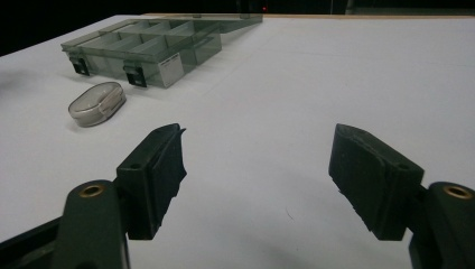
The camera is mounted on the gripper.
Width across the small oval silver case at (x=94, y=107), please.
~0.057m
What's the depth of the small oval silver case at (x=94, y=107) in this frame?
~0.238m
